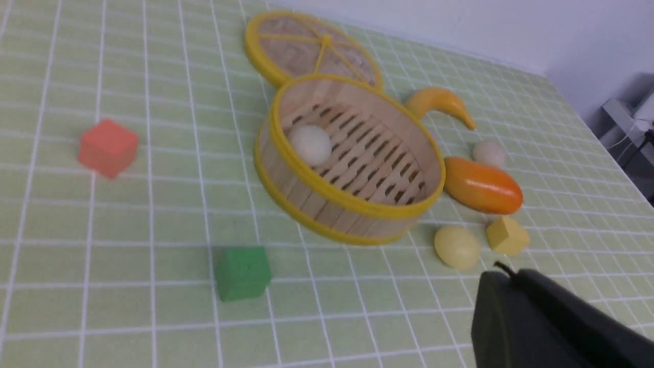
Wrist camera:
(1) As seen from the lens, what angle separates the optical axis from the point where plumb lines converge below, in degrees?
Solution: 50
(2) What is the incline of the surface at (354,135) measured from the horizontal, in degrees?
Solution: 3
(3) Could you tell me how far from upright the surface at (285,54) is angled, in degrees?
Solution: 74
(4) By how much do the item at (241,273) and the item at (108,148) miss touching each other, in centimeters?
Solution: 12.0
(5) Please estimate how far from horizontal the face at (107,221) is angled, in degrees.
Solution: 0
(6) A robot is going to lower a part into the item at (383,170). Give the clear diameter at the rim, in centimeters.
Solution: 21.0
